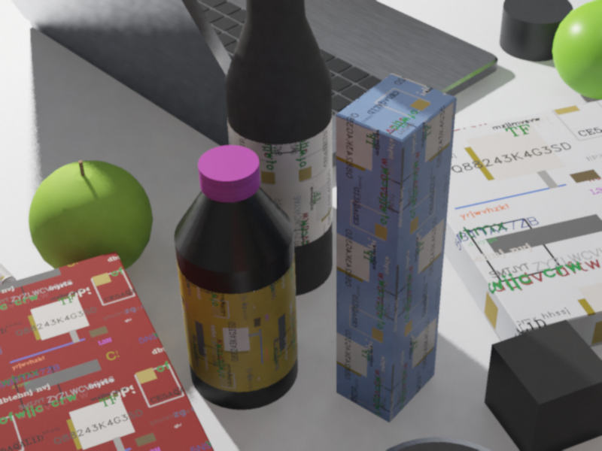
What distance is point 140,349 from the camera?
0.583m

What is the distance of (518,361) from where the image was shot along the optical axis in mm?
572

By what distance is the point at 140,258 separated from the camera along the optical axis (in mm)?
712

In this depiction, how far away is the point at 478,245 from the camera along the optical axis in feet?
2.203

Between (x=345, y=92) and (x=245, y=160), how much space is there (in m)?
0.308

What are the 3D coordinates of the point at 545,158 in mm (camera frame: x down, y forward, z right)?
(-45, 739, 164)

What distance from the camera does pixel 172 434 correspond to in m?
0.539

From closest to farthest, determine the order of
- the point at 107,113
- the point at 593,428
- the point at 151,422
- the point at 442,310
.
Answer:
the point at 151,422 → the point at 593,428 → the point at 442,310 → the point at 107,113

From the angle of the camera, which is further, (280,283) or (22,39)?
(22,39)

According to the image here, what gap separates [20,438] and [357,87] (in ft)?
1.347

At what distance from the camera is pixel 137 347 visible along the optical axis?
0.585 meters

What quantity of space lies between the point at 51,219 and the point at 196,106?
15.9 centimetres

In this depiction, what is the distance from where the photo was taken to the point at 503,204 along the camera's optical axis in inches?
27.65

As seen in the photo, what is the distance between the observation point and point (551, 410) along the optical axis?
557mm

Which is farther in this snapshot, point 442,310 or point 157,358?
point 442,310

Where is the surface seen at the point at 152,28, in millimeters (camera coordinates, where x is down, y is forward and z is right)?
(-124, 696, -94)

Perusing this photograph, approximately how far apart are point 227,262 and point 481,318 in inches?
7.49
